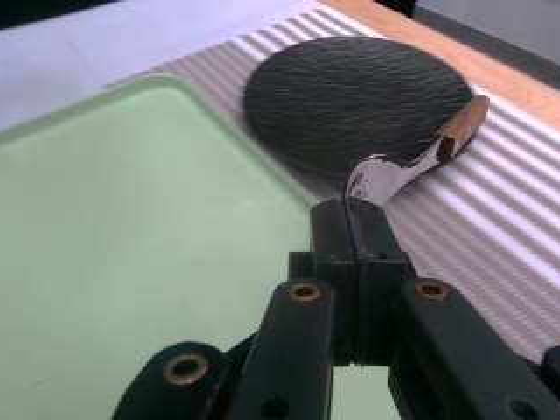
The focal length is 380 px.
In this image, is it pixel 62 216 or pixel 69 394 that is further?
pixel 62 216

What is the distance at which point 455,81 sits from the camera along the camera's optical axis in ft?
1.166

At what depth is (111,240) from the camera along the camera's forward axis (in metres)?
0.266

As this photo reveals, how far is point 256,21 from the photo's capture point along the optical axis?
1.512 feet

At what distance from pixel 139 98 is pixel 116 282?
194 mm

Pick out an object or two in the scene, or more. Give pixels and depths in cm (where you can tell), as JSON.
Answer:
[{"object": "round dark plate", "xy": [350, 93], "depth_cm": 35.6}, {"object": "spoon", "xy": [380, 179]}]

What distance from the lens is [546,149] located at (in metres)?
0.314

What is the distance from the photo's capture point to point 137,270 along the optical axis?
0.251m

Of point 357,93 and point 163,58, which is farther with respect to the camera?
point 163,58

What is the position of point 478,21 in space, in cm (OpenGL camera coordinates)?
(90.0, 85.3, -164.6)

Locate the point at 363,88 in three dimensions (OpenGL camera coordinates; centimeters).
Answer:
(8.0, 11.7, -36.0)

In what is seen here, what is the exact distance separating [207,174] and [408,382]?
252mm

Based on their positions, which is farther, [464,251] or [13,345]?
[464,251]

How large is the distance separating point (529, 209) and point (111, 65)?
16.31 inches

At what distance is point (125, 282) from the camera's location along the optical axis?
246 mm

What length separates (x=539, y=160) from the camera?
0.305 m

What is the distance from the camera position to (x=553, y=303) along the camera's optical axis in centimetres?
22.5

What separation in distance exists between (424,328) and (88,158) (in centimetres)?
31.7
